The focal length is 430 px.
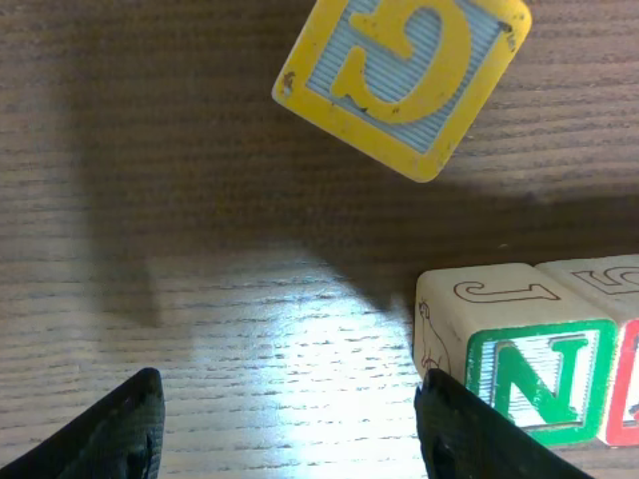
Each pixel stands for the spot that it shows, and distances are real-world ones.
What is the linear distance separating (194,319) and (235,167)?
0.132ft

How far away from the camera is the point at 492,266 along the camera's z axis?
111mm

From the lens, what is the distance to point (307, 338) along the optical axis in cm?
11.3

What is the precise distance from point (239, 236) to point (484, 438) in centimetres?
6.5

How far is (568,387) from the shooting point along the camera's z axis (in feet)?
0.289

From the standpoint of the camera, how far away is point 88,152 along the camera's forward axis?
0.093 m

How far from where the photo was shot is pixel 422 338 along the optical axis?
4.27 inches

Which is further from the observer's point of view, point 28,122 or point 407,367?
point 407,367

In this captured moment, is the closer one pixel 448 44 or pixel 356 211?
pixel 448 44

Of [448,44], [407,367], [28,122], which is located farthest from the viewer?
[407,367]

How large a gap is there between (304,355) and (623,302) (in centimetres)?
7.1

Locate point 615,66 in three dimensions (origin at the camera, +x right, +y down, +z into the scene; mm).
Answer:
(66, -39, 101)

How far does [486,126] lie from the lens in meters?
0.102

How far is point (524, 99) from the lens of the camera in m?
0.101

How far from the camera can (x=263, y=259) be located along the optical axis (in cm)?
10.5

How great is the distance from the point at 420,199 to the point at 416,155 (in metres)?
0.036

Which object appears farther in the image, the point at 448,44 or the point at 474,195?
the point at 474,195

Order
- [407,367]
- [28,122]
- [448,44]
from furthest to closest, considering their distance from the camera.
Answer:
1. [407,367]
2. [28,122]
3. [448,44]

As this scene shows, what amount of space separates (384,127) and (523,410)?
6.3 cm

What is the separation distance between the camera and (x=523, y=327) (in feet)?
0.275

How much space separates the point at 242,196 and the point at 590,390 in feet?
0.270

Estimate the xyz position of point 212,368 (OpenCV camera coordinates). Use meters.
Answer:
(-0.028, 0.034, 0.113)

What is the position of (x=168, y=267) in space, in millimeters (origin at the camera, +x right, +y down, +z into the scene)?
(-37, 7, 103)
